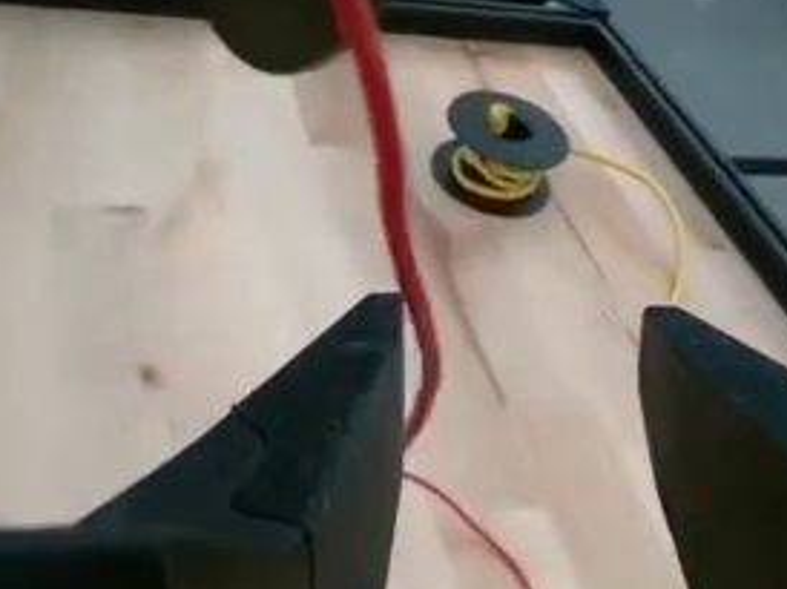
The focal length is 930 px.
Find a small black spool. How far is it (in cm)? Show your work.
Pixel: (529, 147)
Opposite edges: (472, 208), (522, 101)
Apparent span = sqrt((522 - 472)^2 + (208 - 101)^2) = 118 px
Physical span ≈ 6.5 cm
Distance = focal length * physical span / apparent span = 930 * 6.5 / 118 = 51.2 cm
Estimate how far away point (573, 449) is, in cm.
37.7
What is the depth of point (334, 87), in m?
0.541
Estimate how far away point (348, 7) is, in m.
0.078
